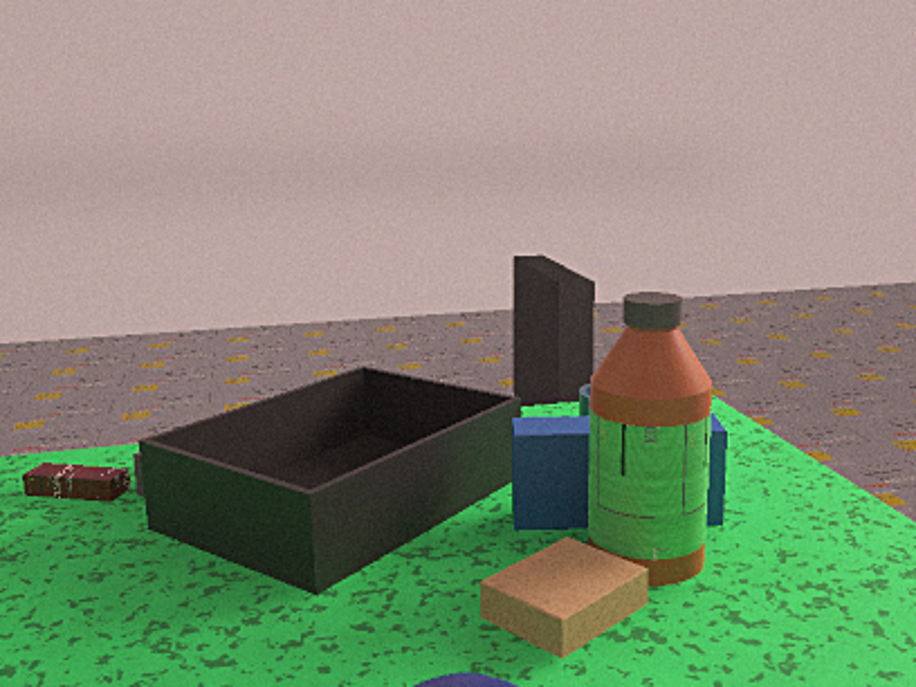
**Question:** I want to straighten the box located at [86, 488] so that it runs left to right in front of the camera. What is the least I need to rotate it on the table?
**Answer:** 14°

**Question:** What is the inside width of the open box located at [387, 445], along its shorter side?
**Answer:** 13.1 centimetres

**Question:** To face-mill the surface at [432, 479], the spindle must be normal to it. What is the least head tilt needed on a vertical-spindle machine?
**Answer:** 90°

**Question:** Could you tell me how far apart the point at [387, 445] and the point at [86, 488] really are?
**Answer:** 19.7 centimetres

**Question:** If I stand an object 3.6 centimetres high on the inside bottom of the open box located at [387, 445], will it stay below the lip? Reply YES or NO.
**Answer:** YES

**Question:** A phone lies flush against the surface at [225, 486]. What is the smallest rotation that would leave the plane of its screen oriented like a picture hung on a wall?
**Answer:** 0°

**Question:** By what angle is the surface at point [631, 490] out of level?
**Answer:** 90°

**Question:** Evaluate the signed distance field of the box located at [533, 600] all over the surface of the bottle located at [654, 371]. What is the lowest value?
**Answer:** 0.9 centimetres

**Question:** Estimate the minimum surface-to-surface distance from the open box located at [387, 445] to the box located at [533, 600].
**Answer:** 8.3 centimetres

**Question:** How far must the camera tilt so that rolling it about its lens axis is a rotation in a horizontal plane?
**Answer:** 76°

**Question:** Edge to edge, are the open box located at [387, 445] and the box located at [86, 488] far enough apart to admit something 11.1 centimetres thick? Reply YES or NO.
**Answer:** NO

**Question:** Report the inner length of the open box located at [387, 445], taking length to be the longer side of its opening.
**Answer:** 17.9 centimetres

